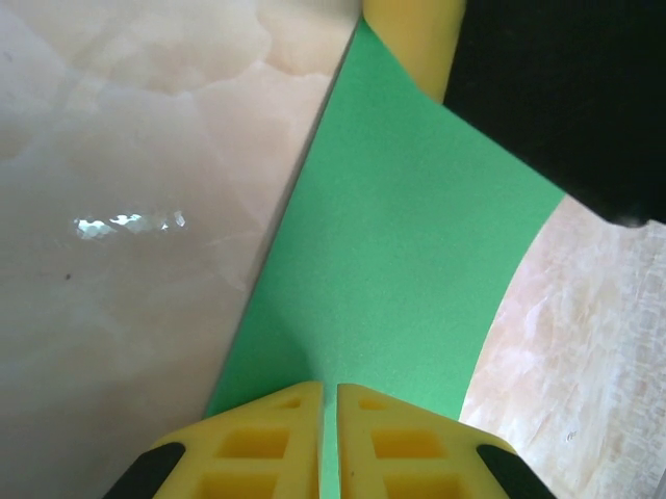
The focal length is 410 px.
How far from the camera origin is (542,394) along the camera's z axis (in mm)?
191

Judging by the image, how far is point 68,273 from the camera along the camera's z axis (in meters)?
0.06

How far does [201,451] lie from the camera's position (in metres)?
0.06

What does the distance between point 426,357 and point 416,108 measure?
0.07 meters

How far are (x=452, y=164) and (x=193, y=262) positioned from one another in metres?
0.08

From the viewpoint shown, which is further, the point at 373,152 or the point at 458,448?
the point at 373,152

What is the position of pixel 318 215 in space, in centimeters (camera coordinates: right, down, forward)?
(-0.2, -0.8, 9.2)

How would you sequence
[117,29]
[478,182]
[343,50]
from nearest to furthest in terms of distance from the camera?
[117,29]
[343,50]
[478,182]

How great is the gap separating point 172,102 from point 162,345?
41 millimetres

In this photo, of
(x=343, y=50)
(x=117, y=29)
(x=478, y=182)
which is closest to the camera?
(x=117, y=29)

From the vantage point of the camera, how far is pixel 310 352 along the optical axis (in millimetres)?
97

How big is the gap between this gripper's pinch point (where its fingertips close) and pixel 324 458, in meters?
0.02

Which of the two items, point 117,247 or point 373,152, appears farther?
point 373,152

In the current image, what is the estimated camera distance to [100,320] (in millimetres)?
64

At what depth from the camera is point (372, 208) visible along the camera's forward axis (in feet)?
0.34

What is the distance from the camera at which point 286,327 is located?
3.55 inches

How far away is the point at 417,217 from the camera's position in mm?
112

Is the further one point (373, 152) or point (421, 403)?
point (421, 403)

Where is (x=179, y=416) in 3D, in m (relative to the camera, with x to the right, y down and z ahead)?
(-0.027, 0.030, 0.075)

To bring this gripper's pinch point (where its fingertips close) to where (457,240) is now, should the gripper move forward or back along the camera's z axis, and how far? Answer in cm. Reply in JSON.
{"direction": "forward", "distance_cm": 3.1}

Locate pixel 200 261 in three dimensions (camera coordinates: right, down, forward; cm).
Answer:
(-2.3, 0.2, 7.4)

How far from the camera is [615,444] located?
29.8 centimetres

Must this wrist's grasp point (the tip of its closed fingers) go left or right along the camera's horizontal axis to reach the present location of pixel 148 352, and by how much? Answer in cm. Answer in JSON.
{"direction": "left", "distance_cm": 3.1}

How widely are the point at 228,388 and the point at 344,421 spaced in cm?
2.5

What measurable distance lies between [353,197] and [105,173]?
0.176ft

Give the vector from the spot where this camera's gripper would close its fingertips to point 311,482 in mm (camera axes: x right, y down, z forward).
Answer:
(-3, -2, -36)
